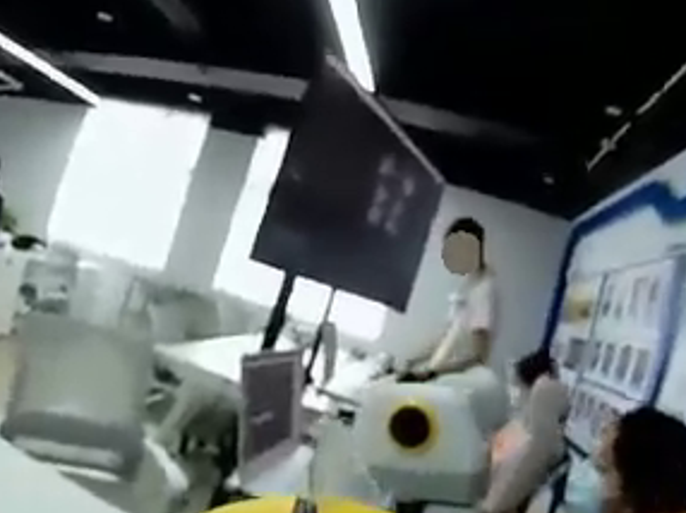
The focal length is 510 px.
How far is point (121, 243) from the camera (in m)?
5.127
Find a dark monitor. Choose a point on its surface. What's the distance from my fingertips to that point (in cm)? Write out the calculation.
Where the fingertips would meet: pixel (297, 455), depth ≈ 12.4 cm
Dark monitor: pixel (353, 207), depth ≈ 92.5 cm
Forward = object depth − fingertip depth = 92.5 − 12.4 = 80.1 cm
Right of the fingertips ≈ 8.7 cm
Down from the fingertips ≈ -14.7 cm
Straight-line distance = √(forward² + right² + down²) = √(80.1² + 8.7² + (-14.7)²) = 81.9 cm
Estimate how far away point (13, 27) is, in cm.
386.2
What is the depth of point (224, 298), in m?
4.455
